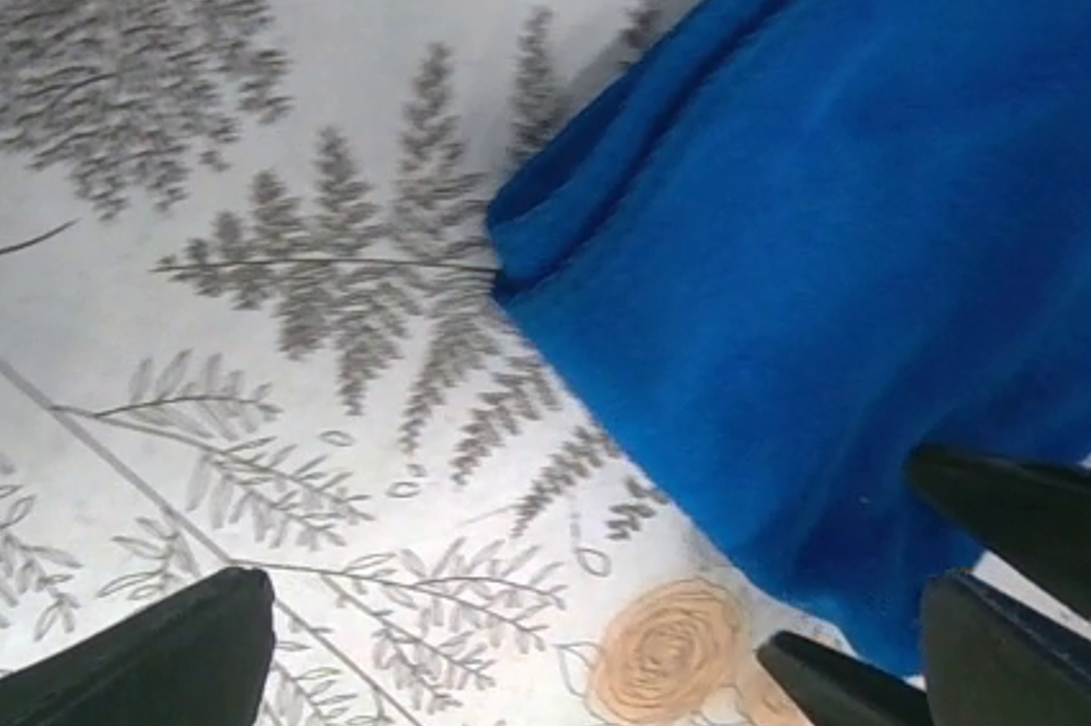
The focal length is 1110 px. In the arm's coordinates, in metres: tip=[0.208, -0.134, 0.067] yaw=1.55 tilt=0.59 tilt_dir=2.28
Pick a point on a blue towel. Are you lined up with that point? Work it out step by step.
Blue towel: pixel (945, 175)
Spot straight below the gripper: (446, 416)
Offset right in the picture ≈ 0.100 m
Offset up in the picture ≈ 0.034 m
Picture right, in the arm's axes = (cos(yaw), sin(yaw)) = (cos(1.55), sin(1.55)) = (0.021, 1.000)
Picture up, in the arm's axes = (-sin(yaw), cos(yaw)) = (-1.000, 0.021)
Move = offset right × picture right + offset up × picture up = 0.100 × (0.021, 1.000) + 0.034 × (-1.000, 0.021) = (-0.032, 0.101) m
New position = tip + move = (0.208, -0.134) + (-0.032, 0.101) = (0.176, -0.033) m
Length of the move = √((-0.032)² + 0.101²) = 0.106 m
Lined up (within 0.02 m)? 0.106 ≥ 0.02, so no
